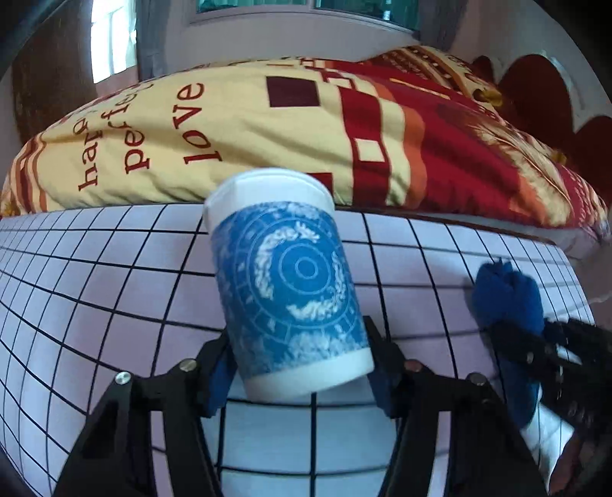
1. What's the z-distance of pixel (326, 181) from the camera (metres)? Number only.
0.207
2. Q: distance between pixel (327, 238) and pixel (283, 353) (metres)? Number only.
0.045
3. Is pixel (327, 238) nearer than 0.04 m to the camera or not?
no
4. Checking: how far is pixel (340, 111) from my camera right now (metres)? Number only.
0.179
